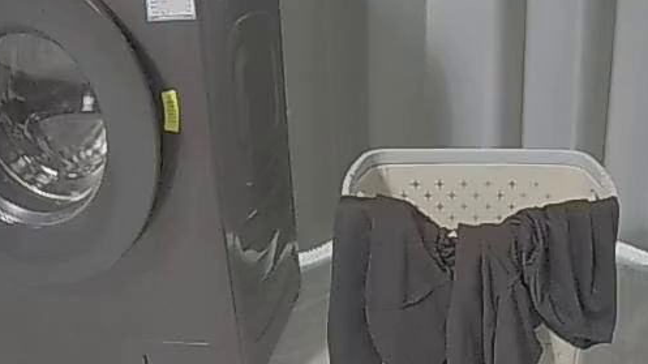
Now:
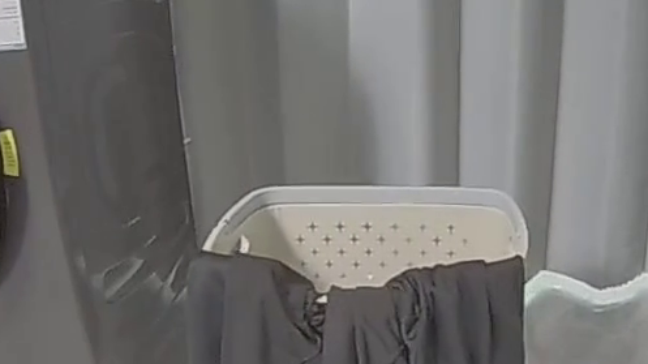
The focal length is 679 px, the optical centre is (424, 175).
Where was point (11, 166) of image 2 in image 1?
[172, 123]
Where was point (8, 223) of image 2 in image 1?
[165, 176]
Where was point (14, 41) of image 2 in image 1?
[185, 12]
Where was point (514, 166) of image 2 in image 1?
[575, 138]
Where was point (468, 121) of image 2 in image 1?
[532, 99]
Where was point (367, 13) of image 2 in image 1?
[444, 2]
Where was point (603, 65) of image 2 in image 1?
out of view
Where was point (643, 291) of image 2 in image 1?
out of view
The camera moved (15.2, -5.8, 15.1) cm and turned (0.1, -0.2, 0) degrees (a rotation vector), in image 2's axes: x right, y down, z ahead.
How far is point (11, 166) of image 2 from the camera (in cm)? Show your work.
Match in image 1: (172, 123)
Lens distortion: too large to triangulate
Estimated depth ≈ 72.2 cm
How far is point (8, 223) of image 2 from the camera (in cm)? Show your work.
Match in image 1: (165, 176)
Lens distortion: too large to triangulate
Estimated depth ≈ 74.7 cm
